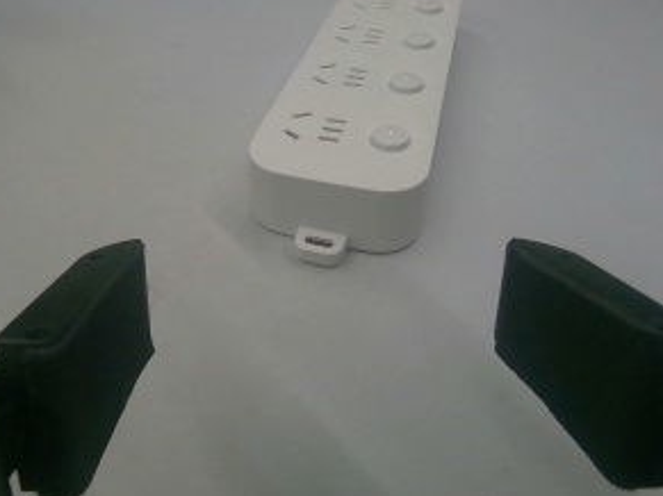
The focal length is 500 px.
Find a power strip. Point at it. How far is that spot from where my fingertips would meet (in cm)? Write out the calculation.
Where the fingertips would meet: pixel (309, 265), depth ≈ 11.2 cm
Power strip: pixel (342, 144), depth ≈ 18.1 cm
Ahead = object depth - fingertip depth = 18.1 - 11.2 = 6.9 cm
Right of the fingertips ≈ 1.8 cm
Down from the fingertips ≈ -4.0 cm
Straight-line distance = sqrt(ahead^2 + right^2 + down^2) = sqrt(6.9^2 + 1.8^2 + (-4.0)^2) = 8.2 cm
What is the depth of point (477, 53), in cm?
29.0
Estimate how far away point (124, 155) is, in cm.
23.4
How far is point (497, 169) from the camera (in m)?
0.216
